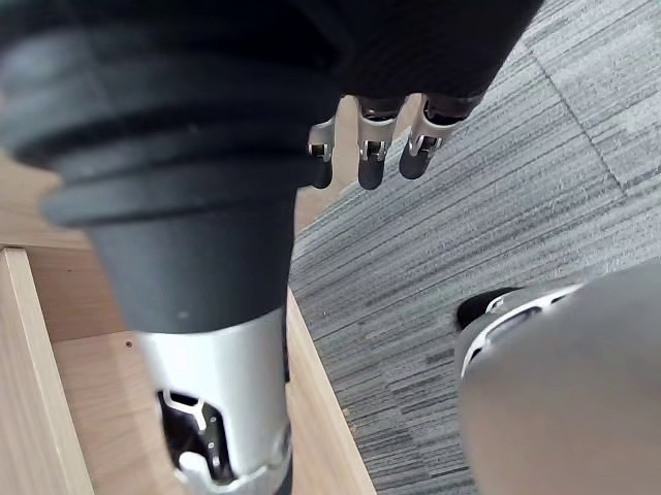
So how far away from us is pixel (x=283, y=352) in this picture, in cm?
7.3
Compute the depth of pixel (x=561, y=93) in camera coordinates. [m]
0.517
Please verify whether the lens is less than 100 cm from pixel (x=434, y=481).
yep
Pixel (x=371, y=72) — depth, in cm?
7.1
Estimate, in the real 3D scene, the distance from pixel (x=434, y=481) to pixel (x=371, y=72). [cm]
71.5
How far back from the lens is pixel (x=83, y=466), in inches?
9.7
